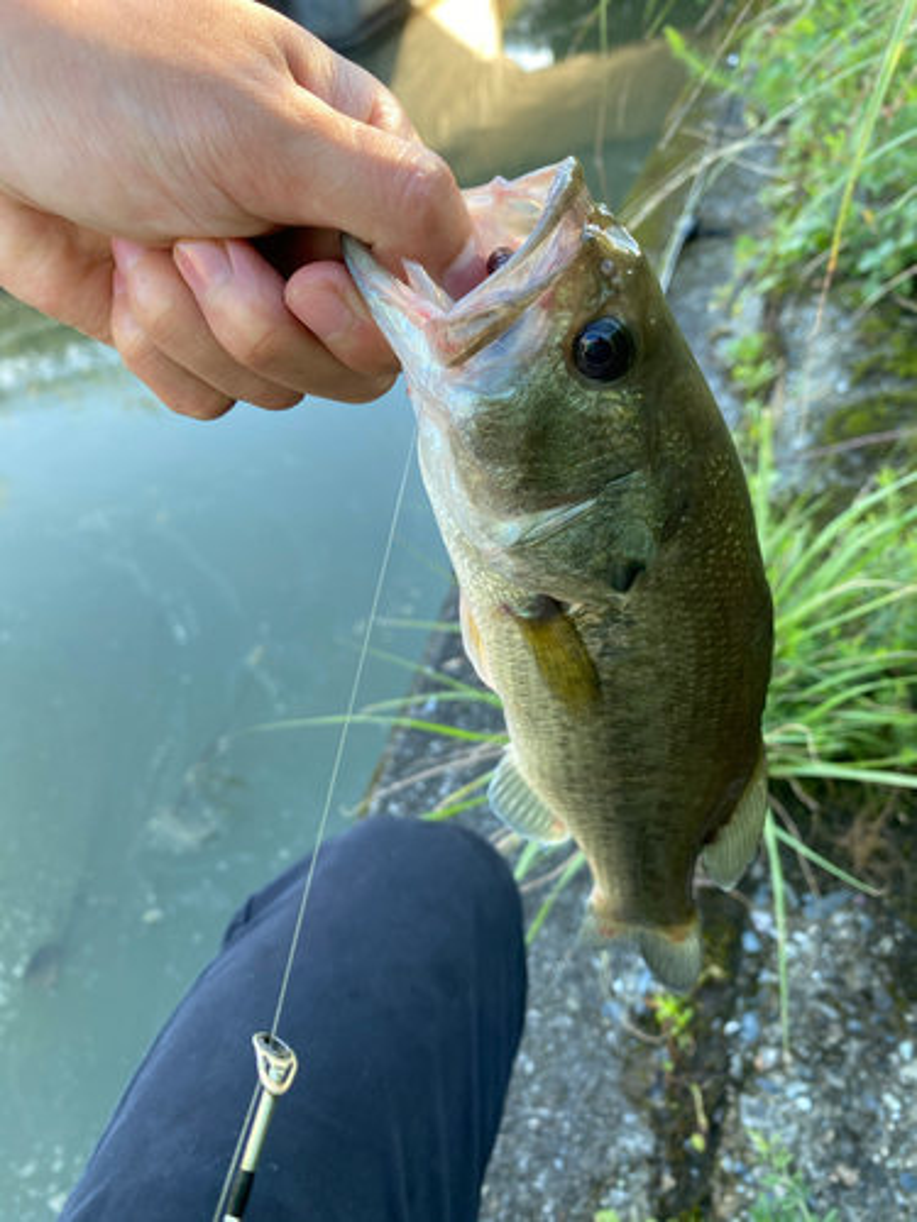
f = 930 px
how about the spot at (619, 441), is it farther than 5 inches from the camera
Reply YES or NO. YES
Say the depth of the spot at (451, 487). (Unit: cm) 25.4 centimetres
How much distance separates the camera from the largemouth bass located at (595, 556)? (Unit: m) 0.246 metres
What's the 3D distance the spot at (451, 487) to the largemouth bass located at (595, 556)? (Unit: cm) 4.4 centimetres
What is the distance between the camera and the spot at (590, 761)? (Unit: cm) 28.0 centimetres
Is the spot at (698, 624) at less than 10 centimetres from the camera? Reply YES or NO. NO
